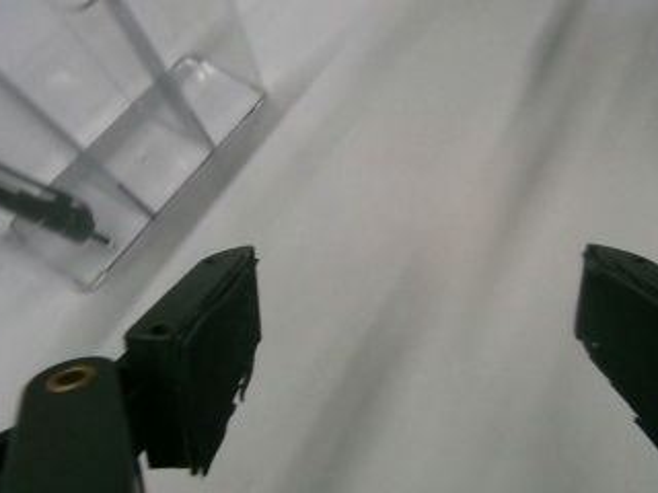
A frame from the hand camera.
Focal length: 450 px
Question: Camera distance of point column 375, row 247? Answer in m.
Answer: around 0.185 m

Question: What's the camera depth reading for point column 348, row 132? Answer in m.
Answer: around 0.211 m

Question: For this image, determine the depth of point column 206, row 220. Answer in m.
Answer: around 0.202 m

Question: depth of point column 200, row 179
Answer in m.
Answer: around 0.212 m

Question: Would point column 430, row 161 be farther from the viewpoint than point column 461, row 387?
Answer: yes

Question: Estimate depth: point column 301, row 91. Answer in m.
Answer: around 0.225 m

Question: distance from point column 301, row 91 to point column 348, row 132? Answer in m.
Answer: around 0.036 m

